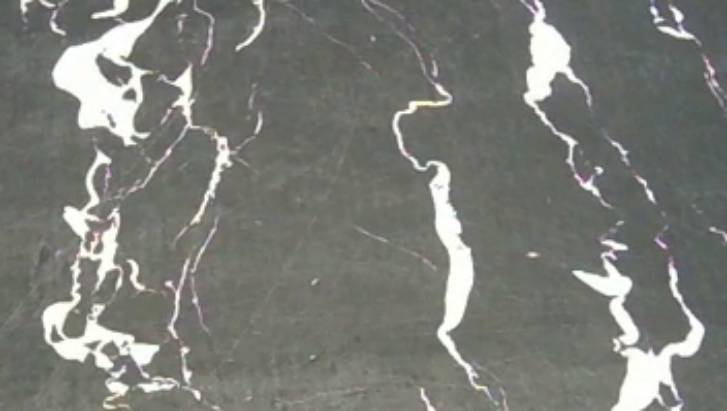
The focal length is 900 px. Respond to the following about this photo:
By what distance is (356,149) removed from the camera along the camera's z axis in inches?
9.72

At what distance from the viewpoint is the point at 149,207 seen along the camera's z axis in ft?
0.774

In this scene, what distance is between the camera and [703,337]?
0.723ft

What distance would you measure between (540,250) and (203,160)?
0.092 m

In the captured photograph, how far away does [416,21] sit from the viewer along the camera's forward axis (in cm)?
26.9

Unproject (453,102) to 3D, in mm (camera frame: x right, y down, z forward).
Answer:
(24, -28, 255)

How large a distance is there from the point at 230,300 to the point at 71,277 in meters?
0.042

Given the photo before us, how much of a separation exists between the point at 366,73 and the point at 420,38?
0.020 m

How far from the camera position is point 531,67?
0.262m

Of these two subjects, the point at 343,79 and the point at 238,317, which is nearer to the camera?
the point at 238,317

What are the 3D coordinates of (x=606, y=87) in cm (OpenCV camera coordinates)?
(6.6, -3.1, 25.8)

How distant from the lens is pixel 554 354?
0.713ft

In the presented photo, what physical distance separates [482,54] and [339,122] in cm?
4.6

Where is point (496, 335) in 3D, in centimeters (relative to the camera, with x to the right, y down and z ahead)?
(3.2, 3.2, 22.0)

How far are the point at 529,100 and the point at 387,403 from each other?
0.316 ft

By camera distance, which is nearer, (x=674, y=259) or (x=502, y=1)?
(x=674, y=259)

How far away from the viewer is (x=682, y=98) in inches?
10.11

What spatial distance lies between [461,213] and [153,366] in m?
0.088

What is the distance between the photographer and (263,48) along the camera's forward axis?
0.264 m

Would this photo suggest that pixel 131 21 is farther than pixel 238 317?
Yes

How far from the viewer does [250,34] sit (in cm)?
26.7
